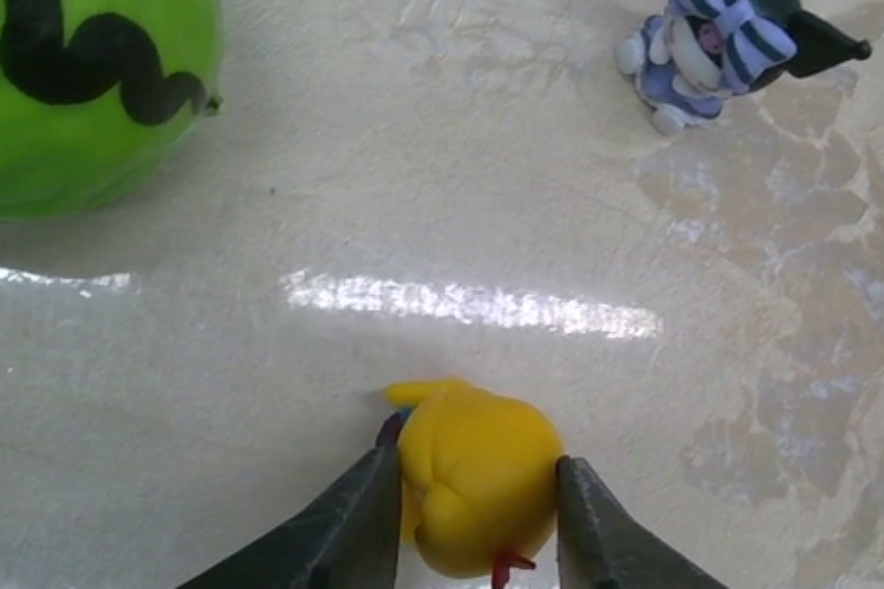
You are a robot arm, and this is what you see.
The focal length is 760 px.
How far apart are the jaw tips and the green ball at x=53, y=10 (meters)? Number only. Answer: 0.102
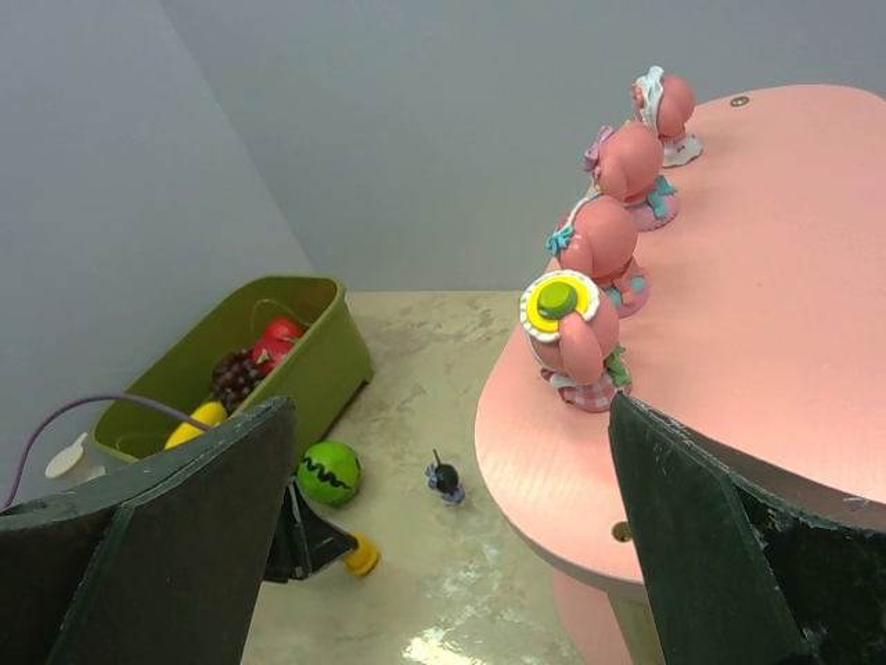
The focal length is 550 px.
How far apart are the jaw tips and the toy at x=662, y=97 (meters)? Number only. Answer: 0.287
